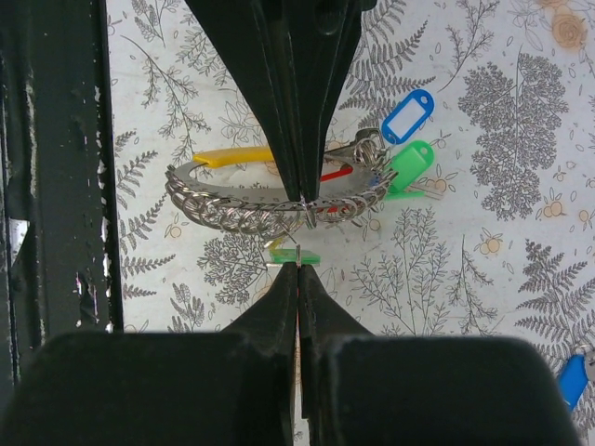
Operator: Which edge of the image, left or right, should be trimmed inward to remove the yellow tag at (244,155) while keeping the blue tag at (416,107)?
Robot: Left.
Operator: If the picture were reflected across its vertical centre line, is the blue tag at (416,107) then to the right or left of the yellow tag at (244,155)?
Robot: Left.
